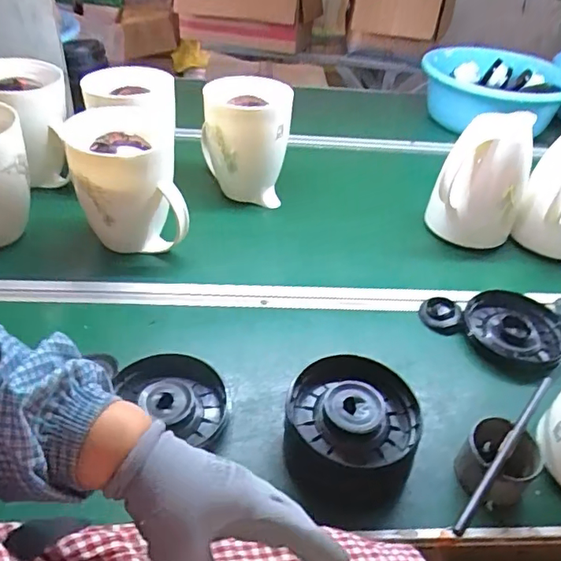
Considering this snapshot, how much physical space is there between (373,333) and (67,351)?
439mm

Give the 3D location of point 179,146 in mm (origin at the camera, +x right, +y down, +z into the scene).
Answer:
(-175, -232, 911)

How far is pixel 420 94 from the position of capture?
4.114 feet

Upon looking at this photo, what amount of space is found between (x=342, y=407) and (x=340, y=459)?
5.2 centimetres

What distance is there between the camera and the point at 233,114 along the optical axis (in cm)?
78.1

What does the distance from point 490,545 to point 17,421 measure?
0.457 metres

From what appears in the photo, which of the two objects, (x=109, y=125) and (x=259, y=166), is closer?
(x=109, y=125)

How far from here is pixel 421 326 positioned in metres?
0.733

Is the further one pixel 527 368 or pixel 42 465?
pixel 527 368

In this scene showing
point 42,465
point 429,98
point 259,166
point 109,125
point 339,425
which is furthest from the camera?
point 429,98

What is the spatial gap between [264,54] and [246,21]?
17.8cm

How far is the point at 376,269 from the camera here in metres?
0.845

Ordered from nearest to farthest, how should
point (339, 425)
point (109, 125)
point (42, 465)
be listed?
point (42, 465) → point (339, 425) → point (109, 125)

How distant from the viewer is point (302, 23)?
2.041 metres

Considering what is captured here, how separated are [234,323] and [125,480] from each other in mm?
379

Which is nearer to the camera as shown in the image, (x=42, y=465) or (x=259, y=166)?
(x=42, y=465)

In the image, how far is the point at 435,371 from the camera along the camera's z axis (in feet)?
2.237

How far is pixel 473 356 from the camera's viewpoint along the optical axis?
702 millimetres

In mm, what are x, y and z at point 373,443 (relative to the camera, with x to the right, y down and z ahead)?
(95, 167, 542)

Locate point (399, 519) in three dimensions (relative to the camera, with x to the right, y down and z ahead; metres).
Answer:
(0.120, 0.240, 0.529)

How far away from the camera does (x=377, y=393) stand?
0.565 metres

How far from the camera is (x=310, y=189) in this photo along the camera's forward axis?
37.42 inches

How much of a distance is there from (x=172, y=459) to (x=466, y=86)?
108.2 centimetres
